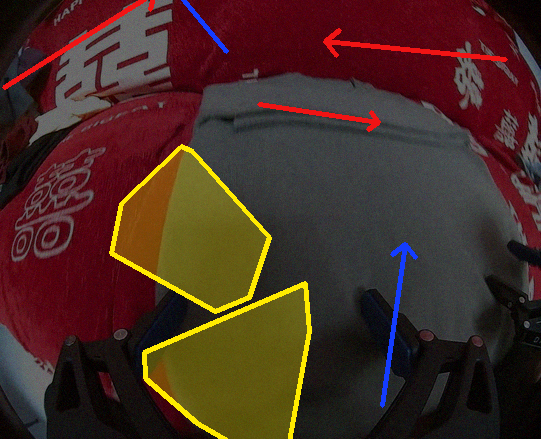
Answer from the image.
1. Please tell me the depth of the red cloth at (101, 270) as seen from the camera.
131 mm, roughly.
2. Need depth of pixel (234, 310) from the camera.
107 mm from the camera.
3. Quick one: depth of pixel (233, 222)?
It's roughly 133 mm from the lens.
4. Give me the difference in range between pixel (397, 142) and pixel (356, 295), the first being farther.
I'd say 72 mm.
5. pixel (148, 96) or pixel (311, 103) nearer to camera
Pixel (311, 103) is closest.
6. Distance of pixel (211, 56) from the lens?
288 mm.
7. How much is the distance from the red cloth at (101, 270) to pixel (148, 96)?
It's about 394 mm.
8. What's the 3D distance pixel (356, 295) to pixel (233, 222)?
Best guess: 88 mm.
